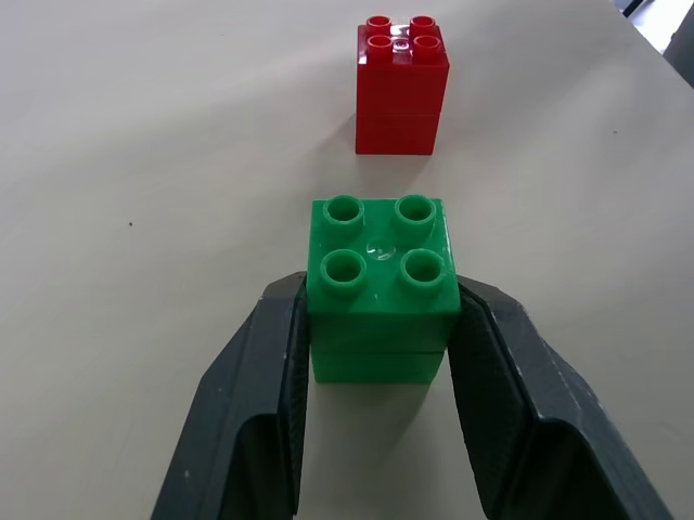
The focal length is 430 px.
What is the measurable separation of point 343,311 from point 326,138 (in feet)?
0.365

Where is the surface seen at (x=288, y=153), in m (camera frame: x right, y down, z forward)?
(-0.023, -0.043, 0.171)

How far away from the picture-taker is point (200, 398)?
6.3cm

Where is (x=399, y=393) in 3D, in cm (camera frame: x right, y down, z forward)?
(1.3, 3.1, 10.1)

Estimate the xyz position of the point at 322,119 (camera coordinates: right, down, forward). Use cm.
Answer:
(-1.0, -6.1, 18.3)

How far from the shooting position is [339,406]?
100mm

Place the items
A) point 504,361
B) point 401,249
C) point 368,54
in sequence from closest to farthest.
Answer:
point 504,361, point 401,249, point 368,54

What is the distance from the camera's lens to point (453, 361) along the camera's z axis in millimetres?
93

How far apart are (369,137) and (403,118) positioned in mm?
15

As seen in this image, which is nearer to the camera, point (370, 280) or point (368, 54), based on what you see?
point (370, 280)

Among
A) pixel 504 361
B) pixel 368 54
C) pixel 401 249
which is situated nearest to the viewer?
pixel 504 361

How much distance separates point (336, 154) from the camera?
171 mm

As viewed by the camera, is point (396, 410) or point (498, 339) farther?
point (396, 410)

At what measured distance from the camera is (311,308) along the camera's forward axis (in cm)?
8.4

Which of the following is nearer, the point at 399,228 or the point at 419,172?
the point at 399,228

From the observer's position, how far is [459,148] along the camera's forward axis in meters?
0.174

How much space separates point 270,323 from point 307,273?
0.019 metres

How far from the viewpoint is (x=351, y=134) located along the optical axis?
178 millimetres

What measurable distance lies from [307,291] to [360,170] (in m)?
0.090

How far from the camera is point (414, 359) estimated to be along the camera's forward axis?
4.03 inches

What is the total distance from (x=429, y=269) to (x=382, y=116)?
9.4 centimetres

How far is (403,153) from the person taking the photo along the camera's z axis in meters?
0.173
